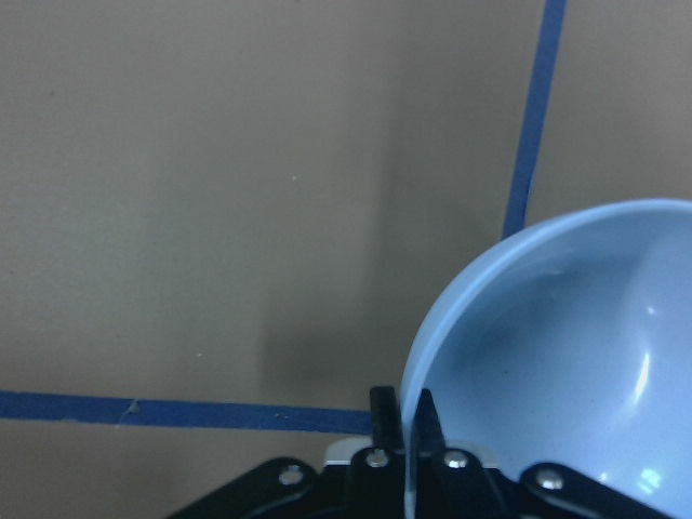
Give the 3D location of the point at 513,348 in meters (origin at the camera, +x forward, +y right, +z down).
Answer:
(0.187, 0.061, 0.033)

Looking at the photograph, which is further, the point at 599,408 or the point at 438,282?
the point at 438,282

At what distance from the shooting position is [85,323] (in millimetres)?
183

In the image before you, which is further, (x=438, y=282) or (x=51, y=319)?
(x=438, y=282)

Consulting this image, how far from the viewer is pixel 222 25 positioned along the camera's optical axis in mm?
184

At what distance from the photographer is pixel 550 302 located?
7.30 inches

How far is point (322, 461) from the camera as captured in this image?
8.24 inches

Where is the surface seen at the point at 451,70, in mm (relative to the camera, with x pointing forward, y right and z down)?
(207, 42, -79)

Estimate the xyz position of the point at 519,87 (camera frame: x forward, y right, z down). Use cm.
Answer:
(21.5, 7.3, -7.5)

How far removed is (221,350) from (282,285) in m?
0.04

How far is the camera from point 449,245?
214 millimetres

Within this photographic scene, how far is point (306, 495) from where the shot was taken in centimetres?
10.5

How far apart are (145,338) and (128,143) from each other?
72mm

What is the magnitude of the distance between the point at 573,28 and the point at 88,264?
0.22m

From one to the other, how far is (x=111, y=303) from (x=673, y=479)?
21.1cm

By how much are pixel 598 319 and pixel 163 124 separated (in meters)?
0.17

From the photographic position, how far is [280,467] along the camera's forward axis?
0.11 metres

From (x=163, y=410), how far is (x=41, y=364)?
0.05 m

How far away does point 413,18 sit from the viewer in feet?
0.66

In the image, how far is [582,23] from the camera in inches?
8.61

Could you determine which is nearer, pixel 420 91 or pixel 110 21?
pixel 110 21
